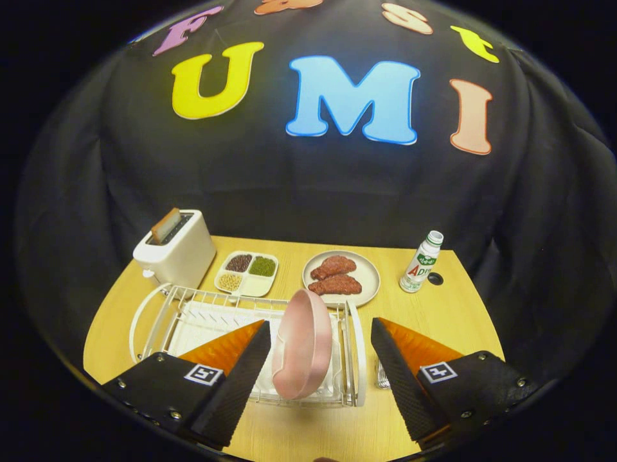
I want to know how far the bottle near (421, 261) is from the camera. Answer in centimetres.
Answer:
Approx. 43.2 cm
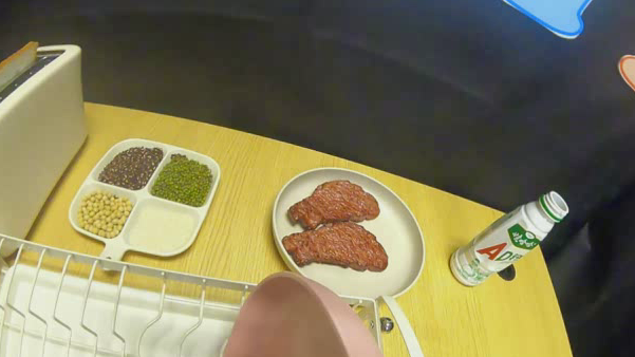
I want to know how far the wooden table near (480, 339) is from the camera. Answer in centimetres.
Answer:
Approx. 37.6 cm
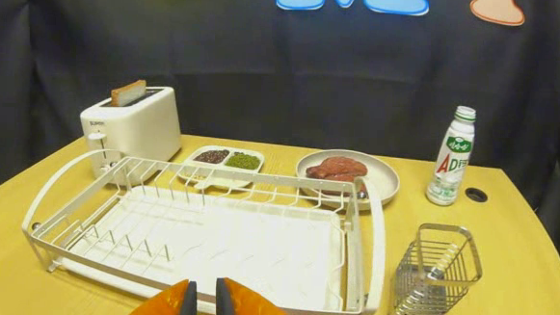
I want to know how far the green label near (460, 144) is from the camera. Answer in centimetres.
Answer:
Approx. 49.1 cm
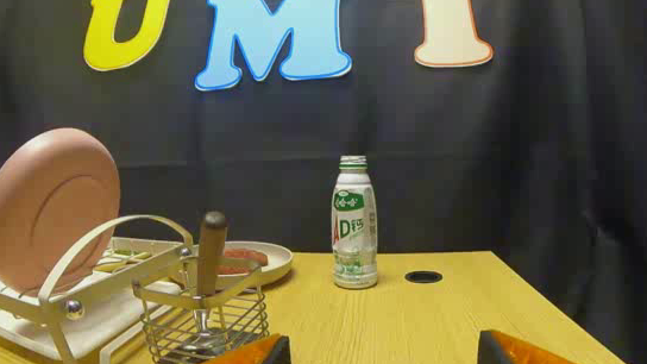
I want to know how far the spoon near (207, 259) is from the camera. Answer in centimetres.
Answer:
Approx. 20.5 cm
